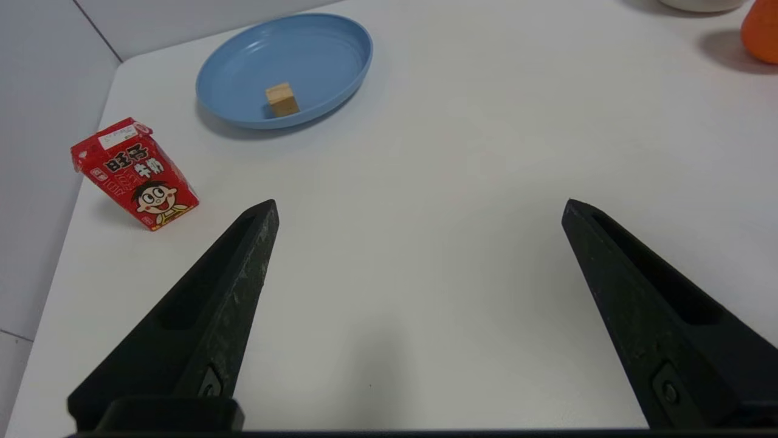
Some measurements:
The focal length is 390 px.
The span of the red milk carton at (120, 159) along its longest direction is 91 mm.
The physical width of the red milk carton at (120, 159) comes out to 53 mm.
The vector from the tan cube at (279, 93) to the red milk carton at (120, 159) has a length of 158 mm.
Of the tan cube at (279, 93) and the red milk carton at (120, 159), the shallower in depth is the red milk carton.
